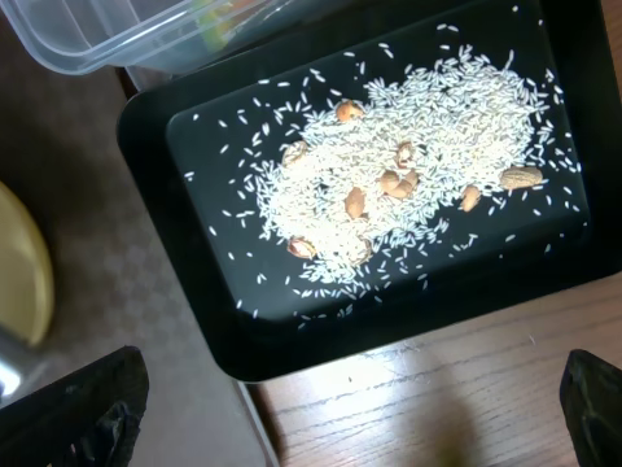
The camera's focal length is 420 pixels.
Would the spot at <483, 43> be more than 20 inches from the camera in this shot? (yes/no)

no

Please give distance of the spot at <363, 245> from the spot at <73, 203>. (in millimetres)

201 millimetres

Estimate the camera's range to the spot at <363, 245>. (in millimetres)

283 millimetres

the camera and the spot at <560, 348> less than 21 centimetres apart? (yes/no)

no

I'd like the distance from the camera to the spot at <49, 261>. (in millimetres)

314 millimetres

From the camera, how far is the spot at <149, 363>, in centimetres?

32.2 centimetres

